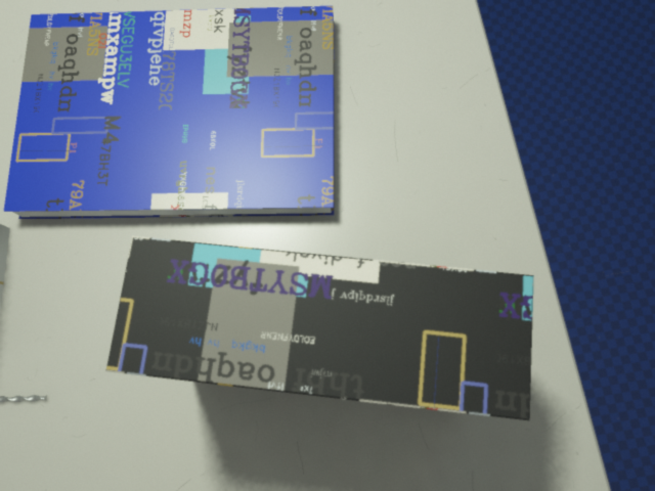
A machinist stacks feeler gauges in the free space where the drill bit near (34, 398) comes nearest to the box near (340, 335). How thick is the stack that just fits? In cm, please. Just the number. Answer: 10
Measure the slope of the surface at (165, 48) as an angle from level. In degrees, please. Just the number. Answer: 0
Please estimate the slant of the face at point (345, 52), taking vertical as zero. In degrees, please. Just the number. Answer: 90
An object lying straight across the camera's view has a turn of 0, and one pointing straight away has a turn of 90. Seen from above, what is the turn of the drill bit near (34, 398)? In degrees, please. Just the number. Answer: 2
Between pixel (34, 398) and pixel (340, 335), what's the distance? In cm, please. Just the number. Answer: 25
